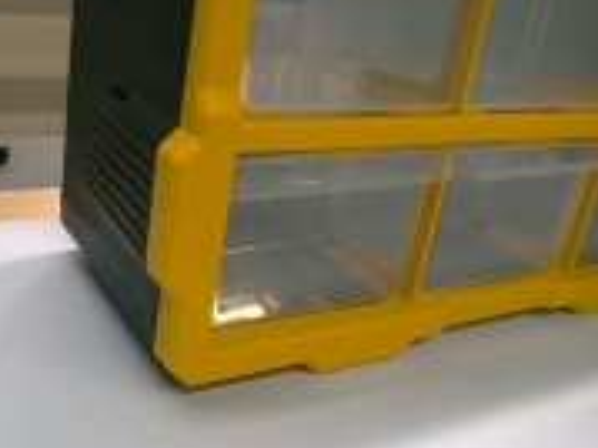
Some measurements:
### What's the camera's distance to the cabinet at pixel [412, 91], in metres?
0.318 metres

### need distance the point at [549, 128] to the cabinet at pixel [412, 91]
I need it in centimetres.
9.0 centimetres

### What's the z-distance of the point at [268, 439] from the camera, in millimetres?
291 millimetres

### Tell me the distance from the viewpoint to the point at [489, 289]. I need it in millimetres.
404 millimetres

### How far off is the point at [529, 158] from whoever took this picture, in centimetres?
36.8 centimetres

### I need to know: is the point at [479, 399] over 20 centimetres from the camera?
Yep

